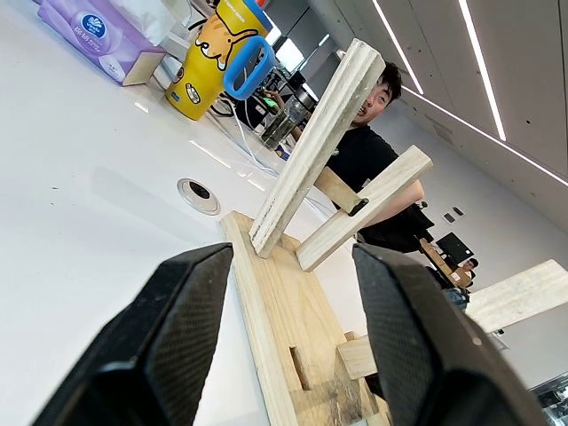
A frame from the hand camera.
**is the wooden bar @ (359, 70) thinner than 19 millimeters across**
Nope.

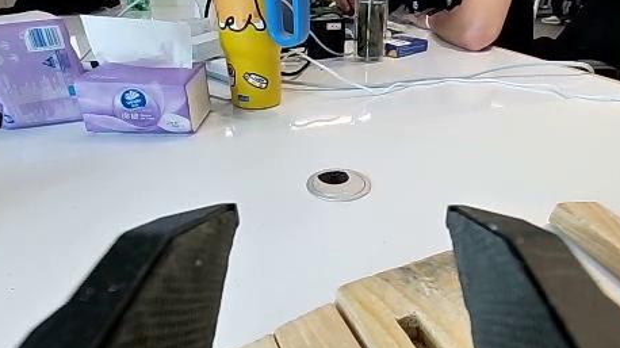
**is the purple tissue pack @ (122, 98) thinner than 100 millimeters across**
Yep.

